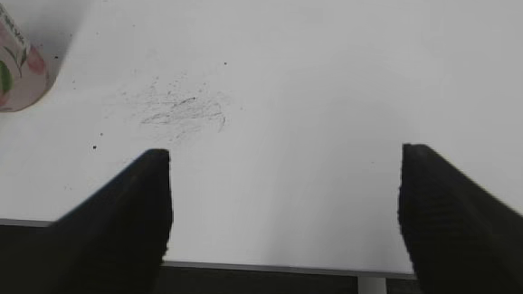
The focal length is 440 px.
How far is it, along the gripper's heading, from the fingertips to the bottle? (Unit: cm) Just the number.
25

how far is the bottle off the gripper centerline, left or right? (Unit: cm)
21 to the left

